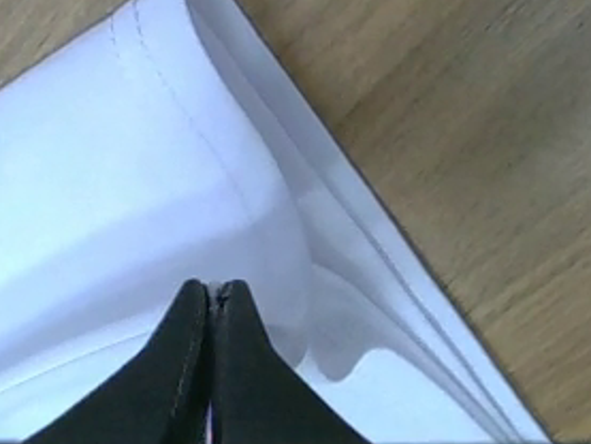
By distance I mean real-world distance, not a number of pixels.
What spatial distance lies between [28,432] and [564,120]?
16.0 centimetres

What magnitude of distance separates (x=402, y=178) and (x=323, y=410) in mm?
101

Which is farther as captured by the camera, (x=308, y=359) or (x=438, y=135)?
(x=308, y=359)

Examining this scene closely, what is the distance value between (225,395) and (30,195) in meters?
0.120

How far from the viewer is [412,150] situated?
0.182 metres

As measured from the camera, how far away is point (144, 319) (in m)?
0.206

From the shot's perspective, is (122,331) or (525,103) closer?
(525,103)

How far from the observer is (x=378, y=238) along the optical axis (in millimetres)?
191

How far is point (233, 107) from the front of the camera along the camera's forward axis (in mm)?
179

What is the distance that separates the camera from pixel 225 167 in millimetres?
187

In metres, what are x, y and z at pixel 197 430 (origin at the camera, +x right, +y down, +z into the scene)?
(-0.010, 0.021, 0.085)

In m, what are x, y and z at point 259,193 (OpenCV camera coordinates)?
(-0.008, -0.007, 0.188)

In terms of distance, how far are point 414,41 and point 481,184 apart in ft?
0.113

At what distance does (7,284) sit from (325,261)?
80 millimetres

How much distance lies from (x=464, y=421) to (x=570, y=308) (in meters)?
0.038

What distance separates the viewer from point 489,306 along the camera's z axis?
19.4 cm

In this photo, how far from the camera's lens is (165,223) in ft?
0.638

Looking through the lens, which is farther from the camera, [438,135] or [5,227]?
[5,227]

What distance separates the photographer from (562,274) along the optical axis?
189 mm

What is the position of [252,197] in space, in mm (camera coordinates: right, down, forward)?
(-10, -6, 189)

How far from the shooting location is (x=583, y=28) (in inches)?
6.59
